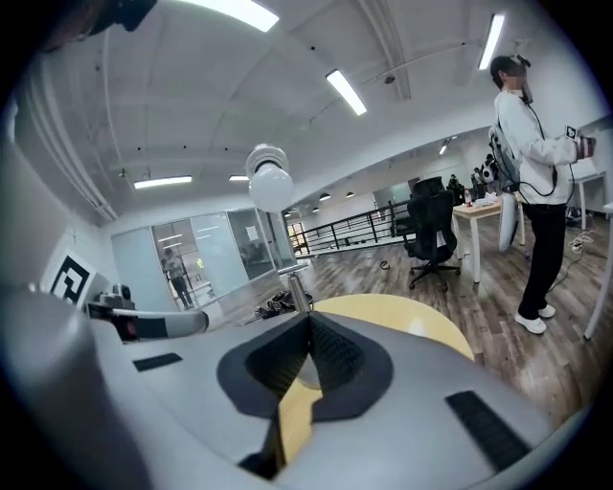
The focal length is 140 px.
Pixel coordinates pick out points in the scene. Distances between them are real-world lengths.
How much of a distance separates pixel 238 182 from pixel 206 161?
1.64 m

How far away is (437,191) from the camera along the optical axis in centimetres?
102.1

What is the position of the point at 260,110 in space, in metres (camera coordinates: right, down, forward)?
(-1.027, -2.814, 2.393)

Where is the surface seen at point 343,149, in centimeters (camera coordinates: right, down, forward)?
(98.2, -254.7, 357.0)

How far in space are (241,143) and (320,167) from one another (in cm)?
236.9

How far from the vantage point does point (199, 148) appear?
2.73 metres

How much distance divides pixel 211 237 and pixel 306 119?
163.53 inches

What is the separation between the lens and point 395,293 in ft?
5.01

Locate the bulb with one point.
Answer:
(268, 187)

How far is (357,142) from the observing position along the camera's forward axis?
10.731ft

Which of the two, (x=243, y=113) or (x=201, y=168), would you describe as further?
(x=201, y=168)

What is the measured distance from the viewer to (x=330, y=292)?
2.15 m

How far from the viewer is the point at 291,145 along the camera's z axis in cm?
398.7

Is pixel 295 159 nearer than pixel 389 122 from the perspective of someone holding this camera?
No

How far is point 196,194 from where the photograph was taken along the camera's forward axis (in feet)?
11.84

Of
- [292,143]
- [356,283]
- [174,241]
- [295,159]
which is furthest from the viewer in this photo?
[295,159]

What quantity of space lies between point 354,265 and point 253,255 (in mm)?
3304

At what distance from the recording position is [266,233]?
5217 mm
